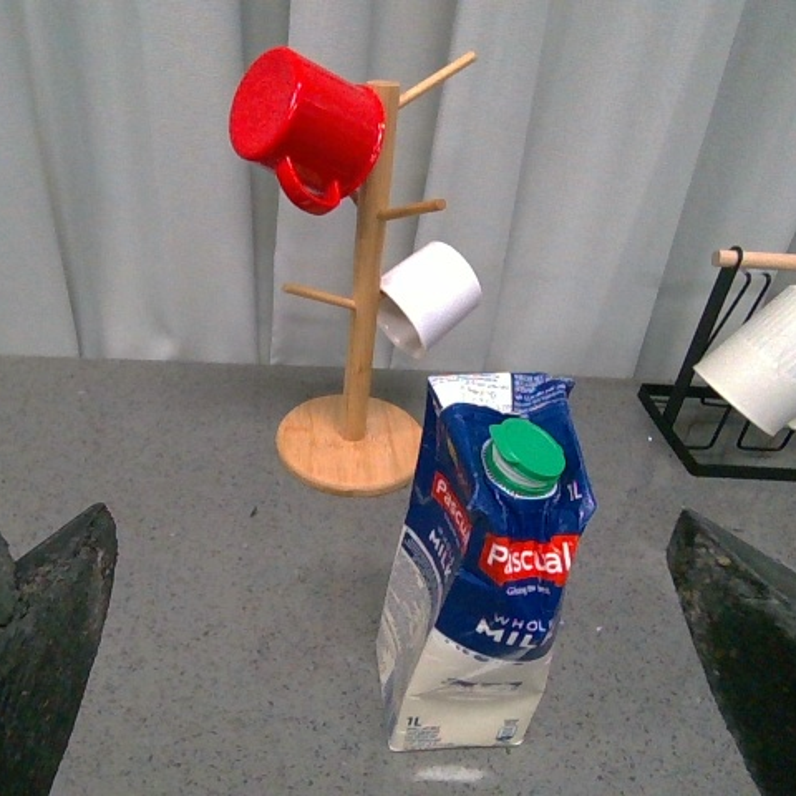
Prompt: Could you tell me whether the red mug would fit into a gap 4 cm wide?
Response: No.

Prompt: Give me the range from the camera to the red mug. Give it in cm. A rough figure will do.
Response: 37

